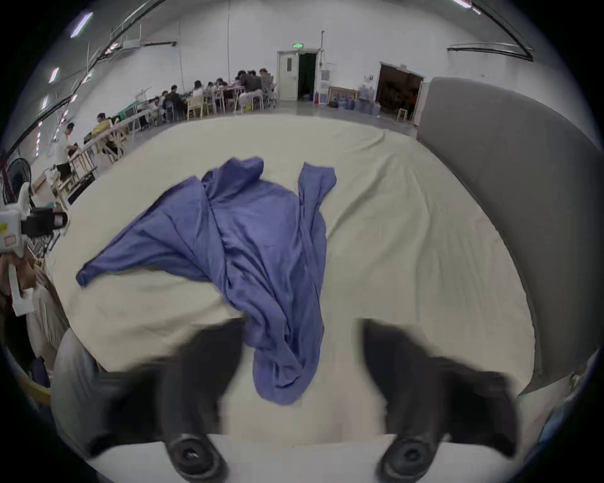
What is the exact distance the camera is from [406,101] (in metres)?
4.67

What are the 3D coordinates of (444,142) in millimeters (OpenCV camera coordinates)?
(749, -520, 647)

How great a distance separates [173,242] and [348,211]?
32.9 cm

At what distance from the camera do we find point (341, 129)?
32.56 inches

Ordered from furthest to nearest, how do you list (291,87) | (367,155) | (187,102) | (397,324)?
(291,87)
(187,102)
(367,155)
(397,324)

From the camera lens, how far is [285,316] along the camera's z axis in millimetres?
195

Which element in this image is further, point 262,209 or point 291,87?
point 291,87

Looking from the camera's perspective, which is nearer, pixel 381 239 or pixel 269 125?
pixel 381 239

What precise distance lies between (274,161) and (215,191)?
0.737 ft

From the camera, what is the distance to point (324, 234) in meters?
0.29

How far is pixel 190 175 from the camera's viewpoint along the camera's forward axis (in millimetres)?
443

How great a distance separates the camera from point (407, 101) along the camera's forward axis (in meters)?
4.63

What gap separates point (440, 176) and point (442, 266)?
51.0 centimetres

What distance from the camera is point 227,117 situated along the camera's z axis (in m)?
1.07

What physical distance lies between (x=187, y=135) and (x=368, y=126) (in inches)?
44.74

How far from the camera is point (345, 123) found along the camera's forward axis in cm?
95.0

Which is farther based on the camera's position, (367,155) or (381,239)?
(367,155)

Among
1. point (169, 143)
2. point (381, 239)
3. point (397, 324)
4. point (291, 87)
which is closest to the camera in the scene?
point (397, 324)

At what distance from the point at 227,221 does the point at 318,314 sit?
0.22 m

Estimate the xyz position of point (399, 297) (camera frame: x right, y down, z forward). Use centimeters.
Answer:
(14.5, 8.3, 23.1)

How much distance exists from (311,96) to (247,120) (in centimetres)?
647.5

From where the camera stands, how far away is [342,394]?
0.15 m

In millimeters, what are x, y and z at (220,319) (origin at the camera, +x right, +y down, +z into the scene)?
(-104, 100, 200)
